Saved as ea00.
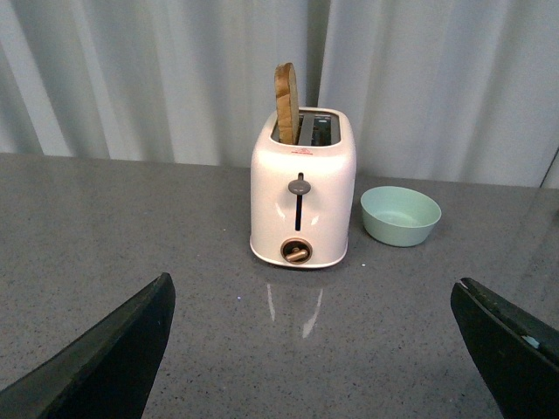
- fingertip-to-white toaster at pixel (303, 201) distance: 294 mm
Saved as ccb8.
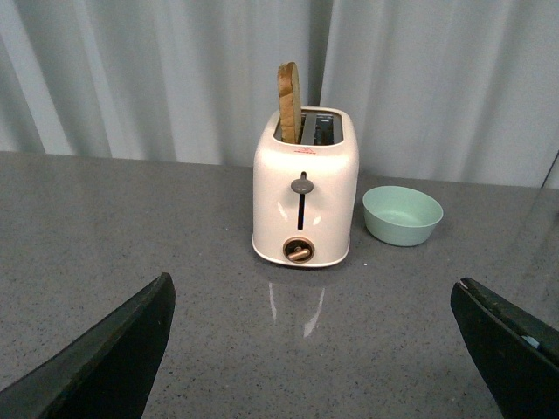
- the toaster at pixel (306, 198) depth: 393 mm
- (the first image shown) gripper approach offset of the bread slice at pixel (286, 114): 353 mm
